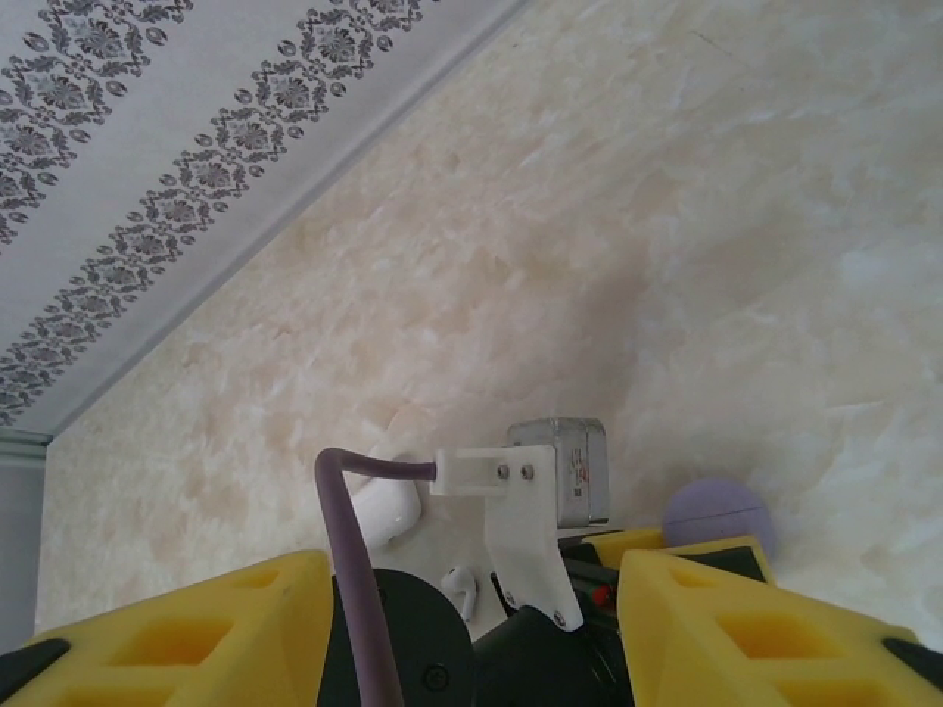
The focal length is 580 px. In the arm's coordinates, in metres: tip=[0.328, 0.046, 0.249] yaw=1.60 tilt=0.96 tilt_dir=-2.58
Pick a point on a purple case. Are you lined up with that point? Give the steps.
Purple case: at (718, 516)
Spot straight below the gripper: (766, 563)
Error right in the image ≈ -0.013 m
Error up in the image ≈ 0.021 m
Image right, in the arm's axes = (cos(yaw), sin(yaw)) = (cos(1.60), sin(1.60)) = (-0.029, 1.000)
Image up, in the arm's axes = (-sin(yaw), cos(yaw)) = (-1.000, -0.029)
Move = error right × image right + error up × image up = -0.013 × (-0.029, 1.000) + 0.021 × (-1.000, -0.029) = (-0.021, -0.014) m
New position = tip + move = (0.328, 0.046) + (-0.021, -0.014) = (0.307, 0.032) m
Distance to move = √((-0.021)² + (-0.014)²) = 0.025 m
Lined up (within 0.02 m)? 0.025 ≥ 0.02, so no
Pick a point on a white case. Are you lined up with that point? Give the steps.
White case: at (386, 505)
Spot straight below the gripper: (766, 563)
Error right in the image ≈ -0.228 m
Error up in the image ≈ 0.039 m
Image right, in the arm's axes = (cos(yaw), sin(yaw)) = (cos(1.60), sin(1.60)) = (-0.029, 1.000)
Image up, in the arm's axes = (-sin(yaw), cos(yaw)) = (-1.000, -0.029)
Move = error right × image right + error up × image up = -0.228 × (-0.029, 1.000) + 0.039 × (-1.000, -0.029) = (-0.032, -0.229) m
New position = tip + move = (0.328, 0.046) + (-0.032, -0.229) = (0.296, -0.183) m
Distance to move = √((-0.032)² + (-0.229)²) = 0.231 m
Lined up (within 0.02 m)? 0.231 ≥ 0.02, so no
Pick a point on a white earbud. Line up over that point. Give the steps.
White earbud: at (460, 588)
Spot straight below the gripper: (766, 563)
Error right in the image ≈ -0.175 m
Error up in the image ≈ -0.013 m
Image right, in the arm's axes = (cos(yaw), sin(yaw)) = (cos(1.60), sin(1.60)) = (-0.029, 1.000)
Image up, in the arm's axes = (-sin(yaw), cos(yaw)) = (-1.000, -0.029)
Move = error right × image right + error up × image up = -0.175 × (-0.029, 1.000) + (-0.013) × (-1.000, -0.029) = (0.018, -0.175) m
New position = tip + move = (0.328, 0.046) + (0.018, -0.175) = (0.346, -0.129) m
Distance to move = √(0.018² + (-0.175)²) = 0.176 m
Lined up before moving (within 0.02 m)? 0.176 ≥ 0.02, so no
